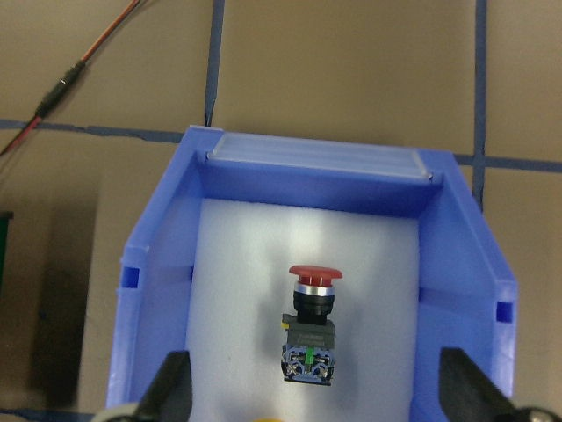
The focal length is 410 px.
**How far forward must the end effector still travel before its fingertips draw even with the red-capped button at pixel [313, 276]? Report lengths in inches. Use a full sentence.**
Ignoring sideways offset, the red-capped button at pixel [313, 276] is ahead of the fingertips along the gripper's pointing direction by 4.8 inches.

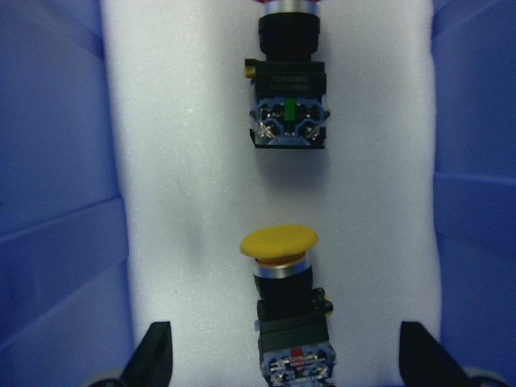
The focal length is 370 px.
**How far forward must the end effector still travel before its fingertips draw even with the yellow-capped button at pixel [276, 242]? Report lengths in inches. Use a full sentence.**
Ignoring sideways offset, the yellow-capped button at pixel [276, 242] is ahead of the fingertips along the gripper's pointing direction by 1.1 inches.

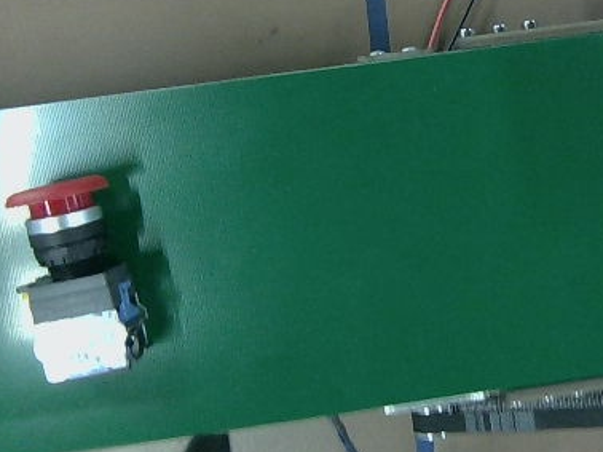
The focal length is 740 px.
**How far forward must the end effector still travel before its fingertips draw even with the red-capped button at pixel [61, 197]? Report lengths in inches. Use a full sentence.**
Ignoring sideways offset, the red-capped button at pixel [61, 197] is ahead of the fingertips along the gripper's pointing direction by 5.8 inches.

